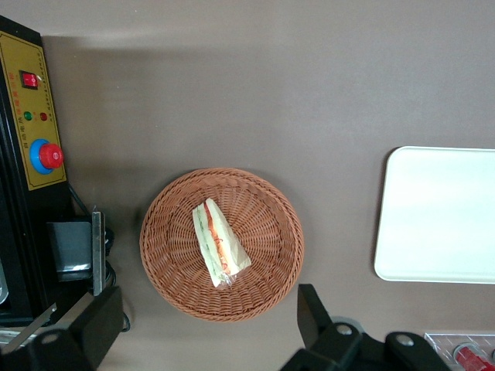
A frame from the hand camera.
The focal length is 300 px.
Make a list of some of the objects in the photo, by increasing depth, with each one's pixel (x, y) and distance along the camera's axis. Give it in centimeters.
- black yellow control box: [35, 192]; 47.6 cm
- wrapped sandwich: [223, 253]; 48.0 cm
- brown wicker basket: [264, 220]; 56.5 cm
- white rectangular tray: [437, 221]; 57.5 cm

